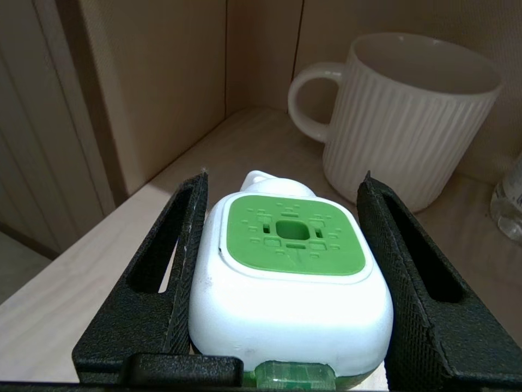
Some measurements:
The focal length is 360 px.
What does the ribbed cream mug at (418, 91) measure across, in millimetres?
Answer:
Best guess: 116 millimetres.
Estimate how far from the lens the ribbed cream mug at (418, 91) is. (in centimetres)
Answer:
Looks like 19.4 centimetres.
